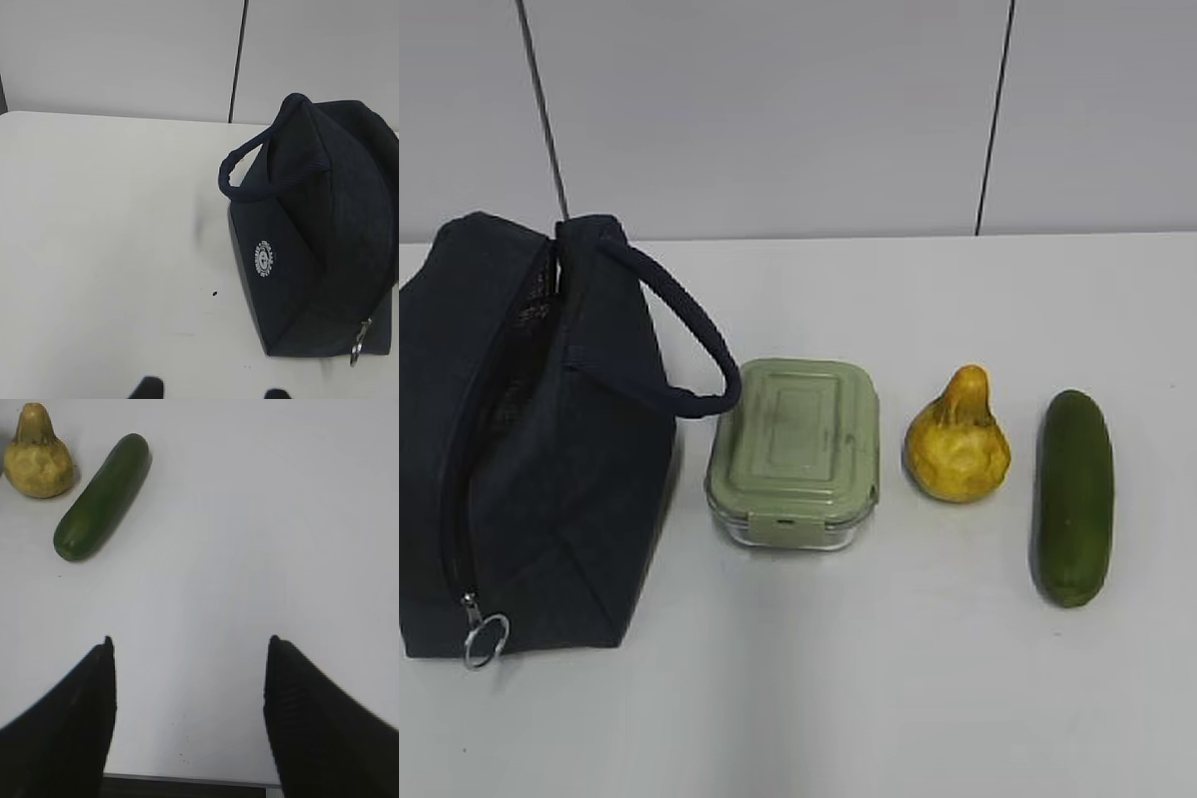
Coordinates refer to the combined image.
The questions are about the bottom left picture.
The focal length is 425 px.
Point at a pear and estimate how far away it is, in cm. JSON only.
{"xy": [38, 454], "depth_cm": 41.5}
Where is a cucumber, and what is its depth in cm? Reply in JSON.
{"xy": [101, 496], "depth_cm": 41.0}
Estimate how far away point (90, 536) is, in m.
0.393
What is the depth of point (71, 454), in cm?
50.2
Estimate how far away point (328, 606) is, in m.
0.382
